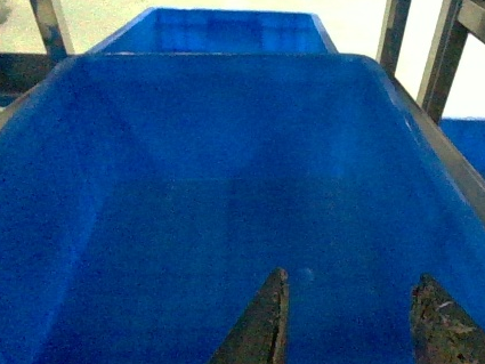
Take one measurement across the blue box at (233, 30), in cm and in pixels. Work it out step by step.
True size ≈ 33.4 cm
Edge pixels: (119, 30), (325, 31)
Size in the image = √((325 − 119)² + (31 − 30)²) = 206 px
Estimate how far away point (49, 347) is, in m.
0.368
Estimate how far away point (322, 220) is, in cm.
52.9
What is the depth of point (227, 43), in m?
0.935
